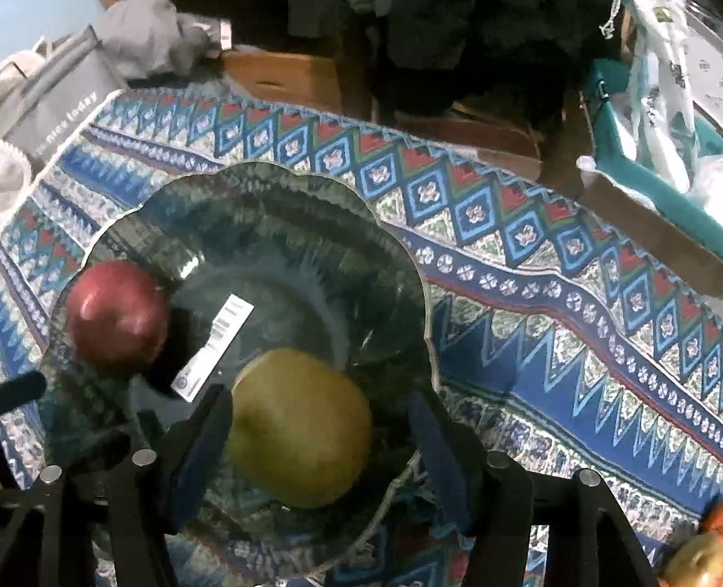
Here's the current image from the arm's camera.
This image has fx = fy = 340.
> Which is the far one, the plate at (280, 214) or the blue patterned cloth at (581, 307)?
plate
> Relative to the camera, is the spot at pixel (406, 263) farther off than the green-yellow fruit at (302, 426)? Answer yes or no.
Yes
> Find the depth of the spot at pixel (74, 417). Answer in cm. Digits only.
17.1
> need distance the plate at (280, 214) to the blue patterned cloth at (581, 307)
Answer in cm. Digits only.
19.5
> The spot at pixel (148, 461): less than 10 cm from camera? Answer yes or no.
Yes
